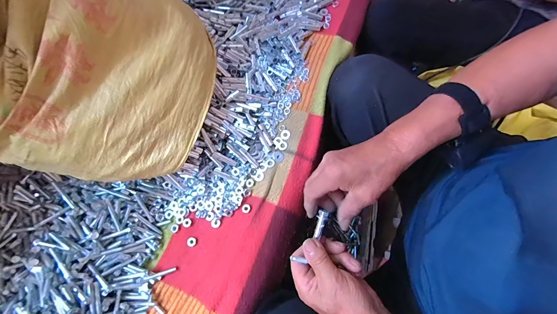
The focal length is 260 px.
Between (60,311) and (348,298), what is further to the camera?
(60,311)

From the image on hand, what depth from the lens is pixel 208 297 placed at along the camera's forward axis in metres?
0.39

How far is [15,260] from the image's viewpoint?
0.39 metres

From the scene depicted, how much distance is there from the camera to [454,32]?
56.4 cm

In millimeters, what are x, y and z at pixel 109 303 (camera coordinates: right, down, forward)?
(-258, 223, 389)

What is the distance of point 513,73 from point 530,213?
0.523 feet

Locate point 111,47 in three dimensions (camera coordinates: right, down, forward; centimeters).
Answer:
(-22.3, -14.7, 34.2)

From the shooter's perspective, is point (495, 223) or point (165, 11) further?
point (165, 11)

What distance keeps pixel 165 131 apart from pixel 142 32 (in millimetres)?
138

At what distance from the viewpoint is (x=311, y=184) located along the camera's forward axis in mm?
344

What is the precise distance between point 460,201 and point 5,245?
677 millimetres

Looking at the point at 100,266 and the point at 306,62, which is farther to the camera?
the point at 306,62

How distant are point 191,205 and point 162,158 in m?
0.10

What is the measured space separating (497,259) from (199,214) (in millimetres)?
400

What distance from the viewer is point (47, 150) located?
12.58 inches

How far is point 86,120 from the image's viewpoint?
0.32 meters

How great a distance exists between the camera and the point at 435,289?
11.95 inches

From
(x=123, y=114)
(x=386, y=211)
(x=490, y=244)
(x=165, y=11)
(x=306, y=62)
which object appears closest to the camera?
(x=490, y=244)

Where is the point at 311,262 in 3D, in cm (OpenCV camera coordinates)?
(4.4, 13.9, 33.8)

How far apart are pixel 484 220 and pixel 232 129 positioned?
1.185 ft

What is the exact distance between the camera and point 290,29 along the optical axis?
51.8cm

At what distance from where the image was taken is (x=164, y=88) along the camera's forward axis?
37.1 cm

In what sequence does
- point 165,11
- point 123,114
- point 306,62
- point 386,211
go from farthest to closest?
1. point 386,211
2. point 306,62
3. point 165,11
4. point 123,114
